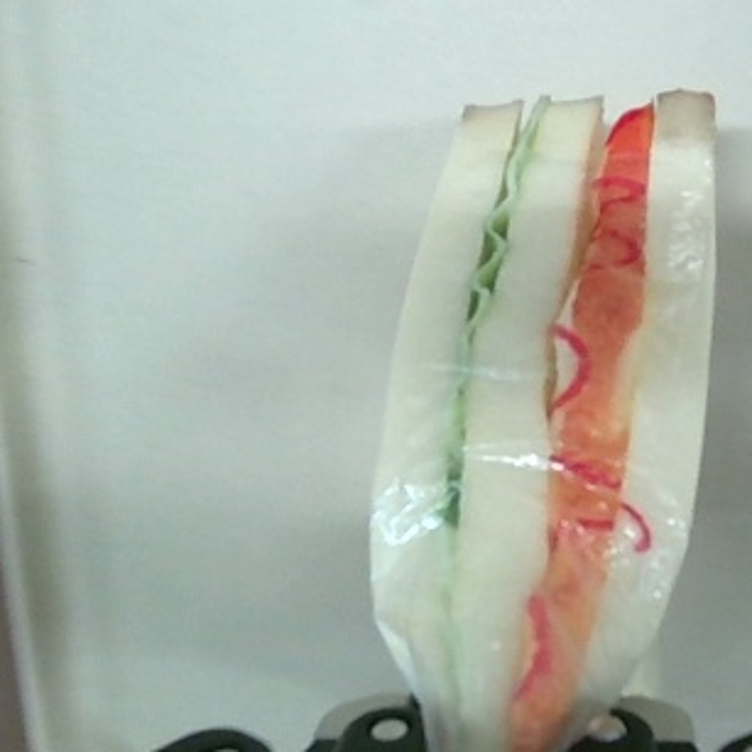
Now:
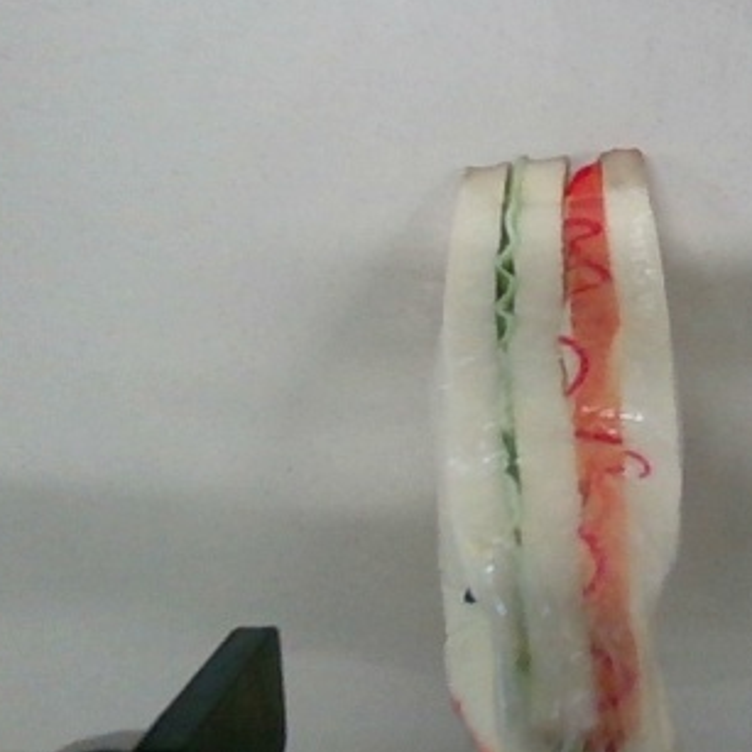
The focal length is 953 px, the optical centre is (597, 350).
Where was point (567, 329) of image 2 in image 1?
moved
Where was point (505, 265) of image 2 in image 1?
moved
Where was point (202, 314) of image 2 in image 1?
[384, 298]
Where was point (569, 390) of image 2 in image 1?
moved
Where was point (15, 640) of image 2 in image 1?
[191, 652]
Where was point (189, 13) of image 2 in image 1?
out of view
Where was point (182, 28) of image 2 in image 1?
out of view
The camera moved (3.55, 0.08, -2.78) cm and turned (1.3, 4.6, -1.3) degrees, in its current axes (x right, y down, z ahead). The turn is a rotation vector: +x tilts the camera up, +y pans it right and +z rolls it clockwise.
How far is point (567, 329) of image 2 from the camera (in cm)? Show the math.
Match in image 1: it moved, so can't triangulate
Depth by eye: about 20.4 cm
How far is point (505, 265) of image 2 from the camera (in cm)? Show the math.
Match in image 1: it moved, so can't triangulate
Depth by eye: about 21.2 cm
